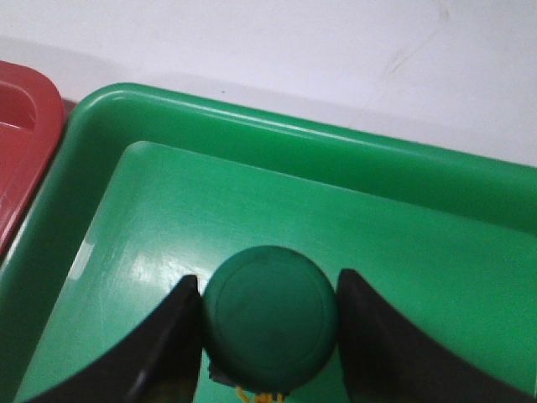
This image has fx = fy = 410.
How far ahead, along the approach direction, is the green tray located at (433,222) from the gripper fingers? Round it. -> About 8 cm
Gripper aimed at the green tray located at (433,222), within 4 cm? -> No
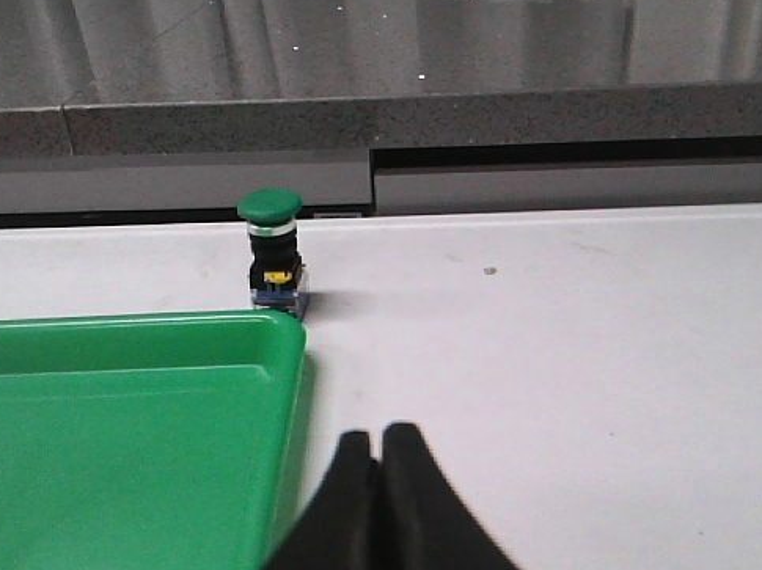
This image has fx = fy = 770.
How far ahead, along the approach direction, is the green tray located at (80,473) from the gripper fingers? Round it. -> About 22 cm
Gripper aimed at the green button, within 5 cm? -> No
